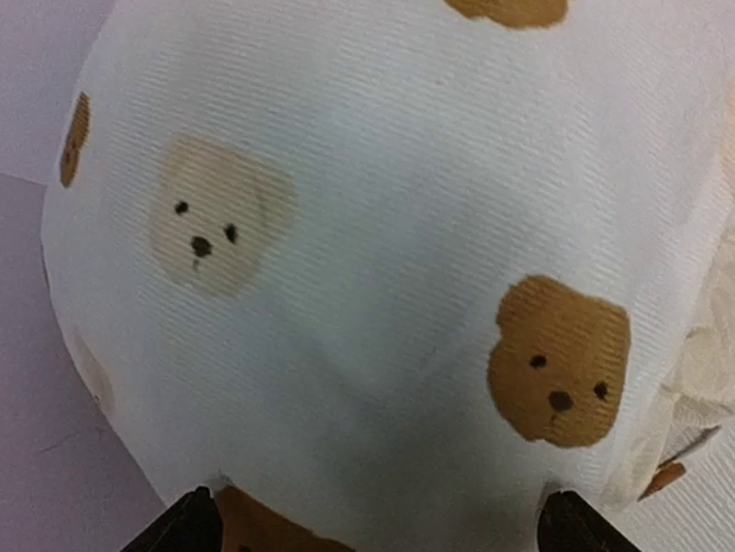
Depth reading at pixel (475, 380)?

9 cm

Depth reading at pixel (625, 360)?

9 cm

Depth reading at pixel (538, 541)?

9 cm

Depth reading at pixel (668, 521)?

19 cm

